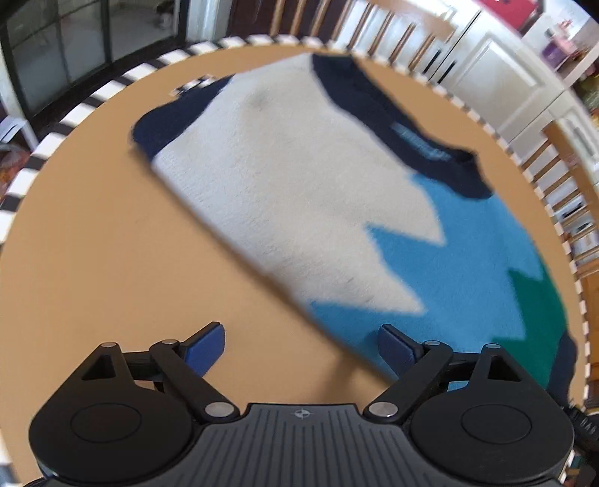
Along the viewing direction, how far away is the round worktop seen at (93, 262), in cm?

12.2 centimetres

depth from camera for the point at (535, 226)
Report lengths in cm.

31.9 centimetres

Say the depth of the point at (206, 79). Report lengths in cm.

21.4 centimetres

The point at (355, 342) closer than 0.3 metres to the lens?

yes

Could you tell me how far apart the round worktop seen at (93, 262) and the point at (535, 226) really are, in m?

0.513 metres

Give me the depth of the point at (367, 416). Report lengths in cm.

6.1 centimetres

